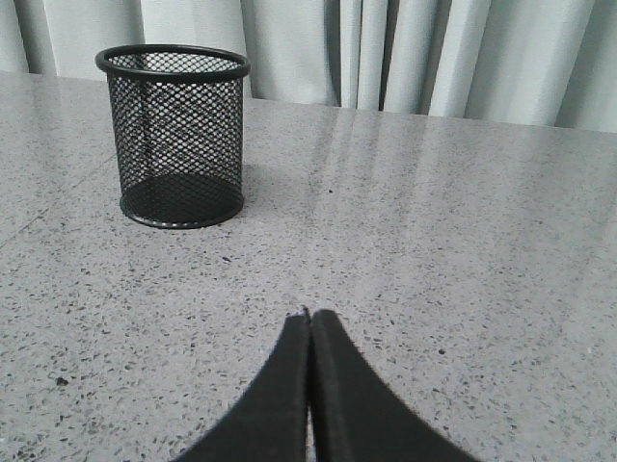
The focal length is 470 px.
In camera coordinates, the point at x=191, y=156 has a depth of 0.28 m.
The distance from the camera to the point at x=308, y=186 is 0.37 m.
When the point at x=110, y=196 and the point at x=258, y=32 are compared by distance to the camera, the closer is the point at x=110, y=196.
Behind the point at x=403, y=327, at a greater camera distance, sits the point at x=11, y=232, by 0.04 m.
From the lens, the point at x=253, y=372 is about 0.20 m away.
